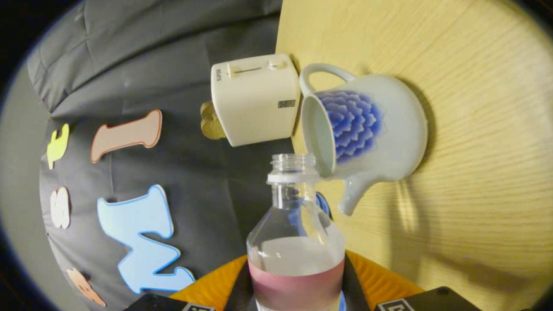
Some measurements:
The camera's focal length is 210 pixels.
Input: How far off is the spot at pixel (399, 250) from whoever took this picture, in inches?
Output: ~6.3in
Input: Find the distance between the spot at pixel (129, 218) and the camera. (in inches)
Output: ~17.9in
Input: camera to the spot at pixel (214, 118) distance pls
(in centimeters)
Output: ~41.2cm
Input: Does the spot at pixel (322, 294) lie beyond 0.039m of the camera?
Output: yes
